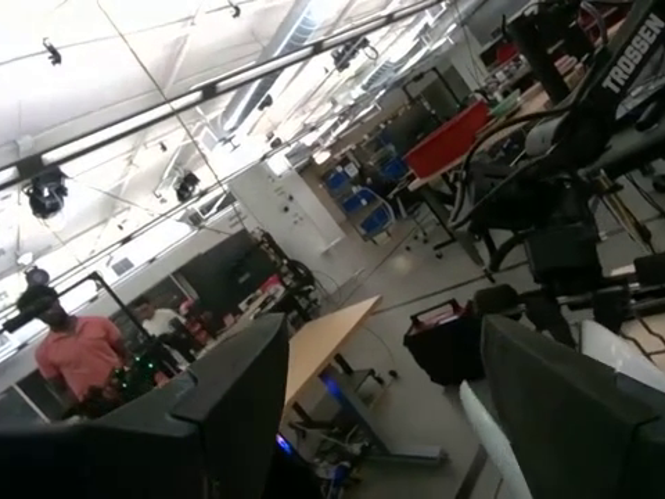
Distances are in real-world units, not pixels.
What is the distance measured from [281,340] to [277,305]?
3012 mm

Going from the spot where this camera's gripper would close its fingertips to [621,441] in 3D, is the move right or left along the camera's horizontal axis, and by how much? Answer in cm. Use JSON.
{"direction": "right", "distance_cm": 2.6}

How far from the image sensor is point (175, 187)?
4714 millimetres

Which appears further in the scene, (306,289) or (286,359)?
(306,289)

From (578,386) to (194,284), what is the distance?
300.0 cm

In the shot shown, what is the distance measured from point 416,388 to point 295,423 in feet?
3.119

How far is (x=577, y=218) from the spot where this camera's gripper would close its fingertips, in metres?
0.387

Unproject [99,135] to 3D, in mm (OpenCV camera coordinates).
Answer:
(-1362, -667, 2651)

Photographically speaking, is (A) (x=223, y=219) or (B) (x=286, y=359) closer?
(B) (x=286, y=359)

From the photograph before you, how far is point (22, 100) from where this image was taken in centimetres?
315.0

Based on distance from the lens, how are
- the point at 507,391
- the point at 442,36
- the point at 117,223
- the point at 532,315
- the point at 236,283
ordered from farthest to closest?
1. the point at 442,36
2. the point at 117,223
3. the point at 236,283
4. the point at 532,315
5. the point at 507,391

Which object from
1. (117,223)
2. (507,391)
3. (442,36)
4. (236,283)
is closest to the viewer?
(507,391)

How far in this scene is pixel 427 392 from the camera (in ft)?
8.942

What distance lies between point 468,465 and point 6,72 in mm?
3528

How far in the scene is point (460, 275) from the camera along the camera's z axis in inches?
151.22

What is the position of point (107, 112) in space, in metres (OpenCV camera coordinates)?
(-1.896, -1.150, 3.825)

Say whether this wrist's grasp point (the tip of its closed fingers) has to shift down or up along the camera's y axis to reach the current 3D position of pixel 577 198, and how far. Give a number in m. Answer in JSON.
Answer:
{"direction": "up", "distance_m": 0.070}

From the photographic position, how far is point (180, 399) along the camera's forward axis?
64 mm

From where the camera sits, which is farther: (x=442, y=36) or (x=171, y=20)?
(x=442, y=36)

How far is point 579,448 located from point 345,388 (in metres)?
2.461

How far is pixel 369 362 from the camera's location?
3.531 metres

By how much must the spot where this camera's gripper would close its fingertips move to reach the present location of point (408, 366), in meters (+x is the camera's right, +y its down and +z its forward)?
(0.530, 0.820, 3.088)

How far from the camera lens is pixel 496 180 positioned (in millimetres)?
443

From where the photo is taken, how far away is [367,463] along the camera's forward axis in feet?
8.155

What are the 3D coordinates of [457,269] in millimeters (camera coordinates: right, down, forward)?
(1133, 182, 4016)

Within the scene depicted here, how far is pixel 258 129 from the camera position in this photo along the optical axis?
5165 millimetres

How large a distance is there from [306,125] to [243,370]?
5.461m
